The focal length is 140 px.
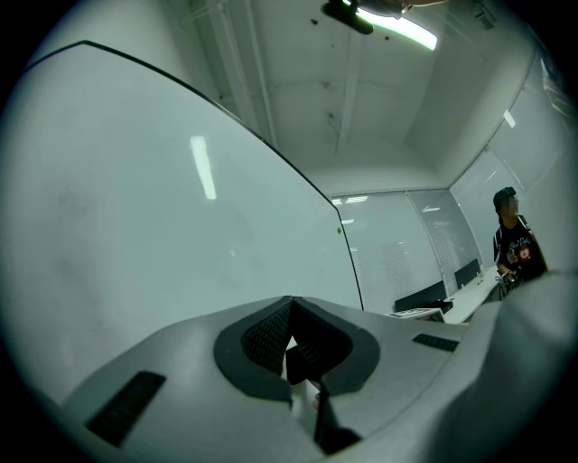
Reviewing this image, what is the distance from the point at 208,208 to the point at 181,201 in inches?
1.39

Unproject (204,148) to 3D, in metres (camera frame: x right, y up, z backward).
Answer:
(-0.141, 0.133, -0.181)

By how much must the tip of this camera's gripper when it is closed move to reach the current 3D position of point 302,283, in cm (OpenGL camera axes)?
(1.7, -5.5, -15.8)

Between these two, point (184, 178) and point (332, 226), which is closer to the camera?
point (184, 178)

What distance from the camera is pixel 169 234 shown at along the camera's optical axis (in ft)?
0.375

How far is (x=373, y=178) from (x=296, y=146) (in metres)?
1.317

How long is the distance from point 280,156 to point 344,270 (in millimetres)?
470

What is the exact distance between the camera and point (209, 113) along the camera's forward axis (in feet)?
0.683

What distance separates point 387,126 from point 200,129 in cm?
290.6

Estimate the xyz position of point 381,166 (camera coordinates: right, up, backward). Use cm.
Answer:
(140.8, 98.7, -178.4)

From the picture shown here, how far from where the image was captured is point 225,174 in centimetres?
20.4

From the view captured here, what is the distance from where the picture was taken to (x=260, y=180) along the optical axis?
0.276 metres

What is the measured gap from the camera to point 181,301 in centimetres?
10.3

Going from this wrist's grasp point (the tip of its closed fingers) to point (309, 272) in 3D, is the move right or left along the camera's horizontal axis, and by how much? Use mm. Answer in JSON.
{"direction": "right", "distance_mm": 34}

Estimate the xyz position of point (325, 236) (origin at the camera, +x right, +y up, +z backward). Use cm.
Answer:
(11.8, -2.1, -45.7)

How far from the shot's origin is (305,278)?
0.280 m

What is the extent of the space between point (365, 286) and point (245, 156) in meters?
1.526

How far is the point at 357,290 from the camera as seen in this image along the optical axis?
0.552 metres

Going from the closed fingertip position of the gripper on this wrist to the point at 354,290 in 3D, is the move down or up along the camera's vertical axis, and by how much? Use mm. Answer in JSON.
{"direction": "down", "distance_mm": 203}

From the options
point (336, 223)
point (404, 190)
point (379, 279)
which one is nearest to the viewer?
point (336, 223)

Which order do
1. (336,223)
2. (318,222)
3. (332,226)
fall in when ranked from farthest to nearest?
1. (336,223)
2. (332,226)
3. (318,222)

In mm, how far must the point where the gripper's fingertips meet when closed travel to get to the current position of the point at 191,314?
111

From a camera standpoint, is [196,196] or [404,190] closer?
[196,196]

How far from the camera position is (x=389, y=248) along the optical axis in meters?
1.375

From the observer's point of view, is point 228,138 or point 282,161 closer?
point 228,138

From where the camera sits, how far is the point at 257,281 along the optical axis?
186mm

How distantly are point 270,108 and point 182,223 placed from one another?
217.7 cm
